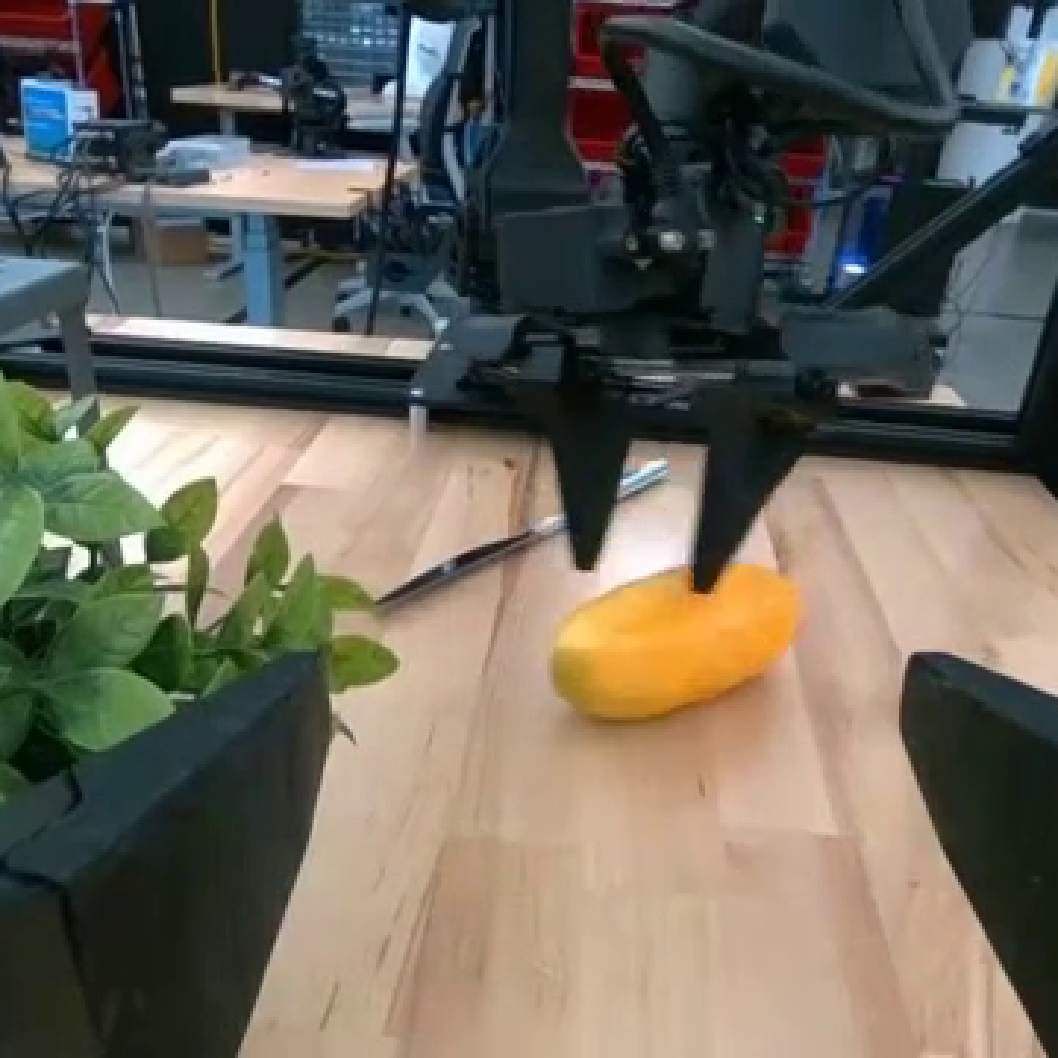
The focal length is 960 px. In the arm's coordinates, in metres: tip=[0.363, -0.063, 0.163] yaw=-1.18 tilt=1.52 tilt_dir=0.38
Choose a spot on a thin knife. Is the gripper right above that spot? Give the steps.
Thin knife: pixel (504, 551)
Where the gripper would land: below the picture
Gap right in the picture ≈ -0.013 m
Gap up in the picture ≈ 0.351 m
Picture right, in the arm's axes = (cos(yaw), sin(yaw)) = (cos(-1.18), sin(-1.18)) = (0.381, -0.925)
Picture up, in the arm's axes = (-sin(yaw), cos(yaw)) = (0.925, 0.381)
Move = gap right × picture right + gap up × picture up = -0.013 × (0.381, -0.925) + 0.351 × (0.925, 0.381) = (0.320, 0.146) m
Target = tip + move = (0.363, -0.063) + (0.320, 0.146) = (0.683, 0.083) m
Distance to move = √(0.320² + 0.146²) = 0.352 m
Lined up (within 0.02 m)? 0.352 ≥ 0.02, so no
